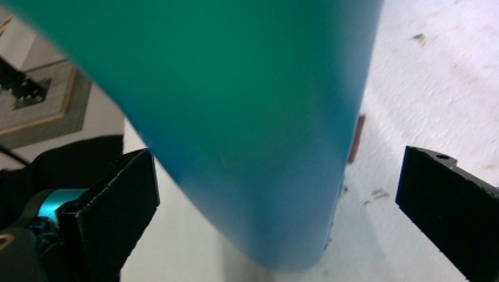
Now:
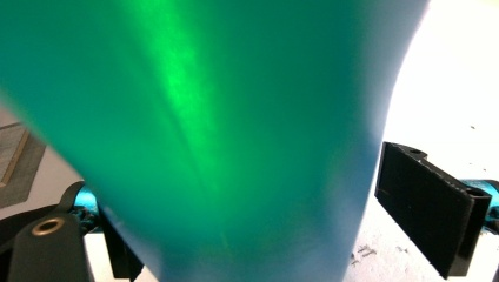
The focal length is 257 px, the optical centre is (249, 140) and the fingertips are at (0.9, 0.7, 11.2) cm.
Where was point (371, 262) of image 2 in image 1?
[382, 204]
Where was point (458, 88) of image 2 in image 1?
out of view
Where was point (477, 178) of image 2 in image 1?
out of view
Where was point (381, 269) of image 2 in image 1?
[391, 211]
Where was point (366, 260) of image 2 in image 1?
[378, 201]
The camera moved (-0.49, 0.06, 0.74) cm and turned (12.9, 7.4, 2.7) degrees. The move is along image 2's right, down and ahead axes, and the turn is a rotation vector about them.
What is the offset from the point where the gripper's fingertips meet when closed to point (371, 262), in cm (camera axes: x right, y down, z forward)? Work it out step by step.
Match in image 1: (382, 204)
Lens distortion: small
With the camera's turn undone = (382, 204) rotated by (-12.9, -7.4, -2.7) degrees = (355, 258)
Disparity in x = 355 - 371 = -16 px
Pixels from centre = 355 - 249 = 106 px
Depth = (focal length · move right - pixels from centre · move ahead) / disparity = (257 · (-0.49) - 106 · 0.74) / (-16) = (-125.93 - 78.44) / (-16) = -204.37 / (-16) = 12.8 cm
Right of the camera = (x - centre x) · depth / focal length = (371 - 249) · 12.8 / 257 = 6.1 cm
Down from the camera = (y - centre y) · depth / focal length = (262 - 140) · 12.8 / 257 = 6.1 cm
Offset = (right, down, depth) - fingertips = (6.1, 6.1, 12.8) - (0.9, 0.7, 11.2) = (5.2, 5.4, 1.6) cm
Between the fingers? no
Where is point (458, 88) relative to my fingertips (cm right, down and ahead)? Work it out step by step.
Match in image 1: out of view, so can't triangulate
Depth by eye ≈ 22.6 cm
Right of the camera ≈ 18.6 cm
Down from the camera ≈ -4.6 cm
Offset = (right, down, depth) - fingertips = (18.6, -4.6, 22.6) - (0.9, 0.7, 11.2) = (17.7, -5.3, 11.4) cm
Between the fingers? no
